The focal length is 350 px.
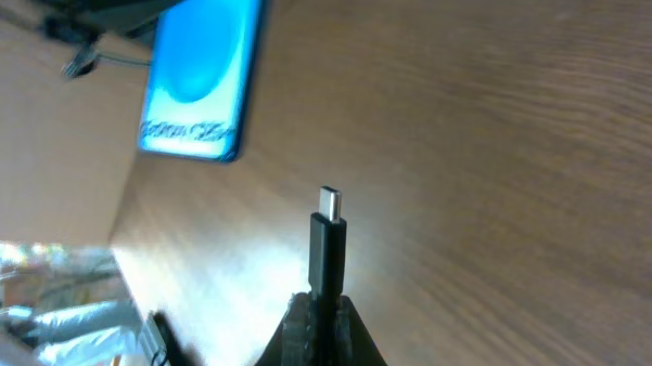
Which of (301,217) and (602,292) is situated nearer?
(602,292)

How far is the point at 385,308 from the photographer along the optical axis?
1.071ft

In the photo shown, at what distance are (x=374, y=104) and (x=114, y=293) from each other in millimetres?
2338

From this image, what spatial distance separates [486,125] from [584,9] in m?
0.106

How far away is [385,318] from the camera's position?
0.324 m

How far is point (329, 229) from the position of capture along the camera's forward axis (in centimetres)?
8.4

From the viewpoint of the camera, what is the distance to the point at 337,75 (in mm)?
422

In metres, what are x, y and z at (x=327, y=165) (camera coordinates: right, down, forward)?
(0.001, -0.021, 0.409)

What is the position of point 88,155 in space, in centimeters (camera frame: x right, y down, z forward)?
(-52.9, -6.2, 78.2)

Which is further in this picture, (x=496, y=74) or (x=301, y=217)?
(x=301, y=217)

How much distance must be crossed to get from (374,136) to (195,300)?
0.389 m

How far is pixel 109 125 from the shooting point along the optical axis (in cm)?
78.3

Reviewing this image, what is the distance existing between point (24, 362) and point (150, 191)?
434mm

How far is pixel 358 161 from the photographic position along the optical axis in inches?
14.88

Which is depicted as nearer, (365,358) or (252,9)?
(365,358)

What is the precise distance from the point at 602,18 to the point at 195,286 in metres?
0.581

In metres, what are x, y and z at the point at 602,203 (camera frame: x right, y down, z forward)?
(0.185, 0.013, 0.232)

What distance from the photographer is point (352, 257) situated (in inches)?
14.25

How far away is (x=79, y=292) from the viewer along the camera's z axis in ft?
6.639

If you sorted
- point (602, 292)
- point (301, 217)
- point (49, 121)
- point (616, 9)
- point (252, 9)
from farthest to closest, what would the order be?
point (49, 121) > point (301, 217) > point (616, 9) > point (602, 292) > point (252, 9)

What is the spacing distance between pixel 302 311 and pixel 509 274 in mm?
235

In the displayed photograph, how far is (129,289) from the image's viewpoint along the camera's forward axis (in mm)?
734

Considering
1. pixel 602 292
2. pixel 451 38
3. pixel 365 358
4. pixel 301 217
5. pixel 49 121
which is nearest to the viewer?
pixel 365 358
